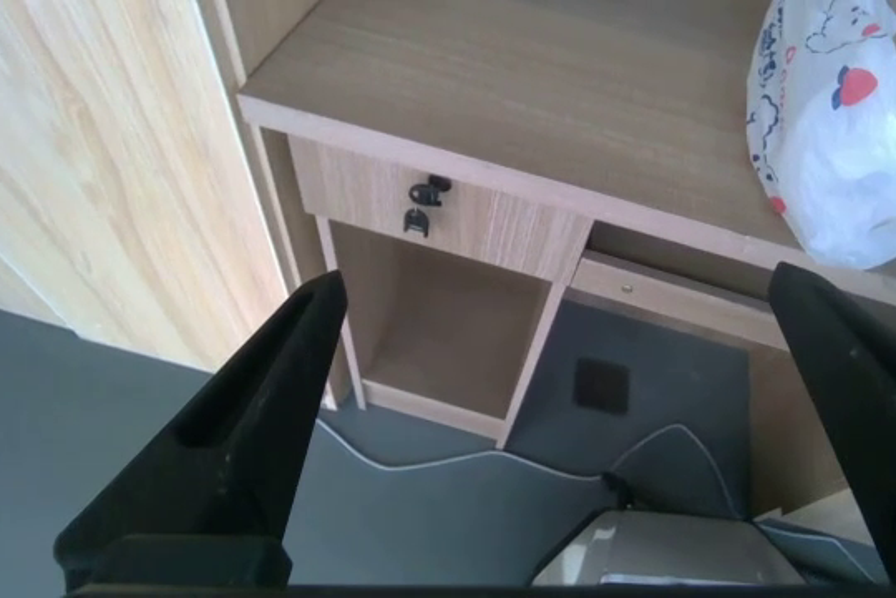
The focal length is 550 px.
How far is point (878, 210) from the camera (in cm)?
38.5
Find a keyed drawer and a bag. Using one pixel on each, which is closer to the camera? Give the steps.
Keyed drawer: pixel (491, 226), depth ≈ 53.1 cm
Bag: pixel (853, 168), depth ≈ 37.6 cm
Compare the depths: 37.6 < 53.1
Answer: bag
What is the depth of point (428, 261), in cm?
110.4
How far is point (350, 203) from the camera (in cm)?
55.4
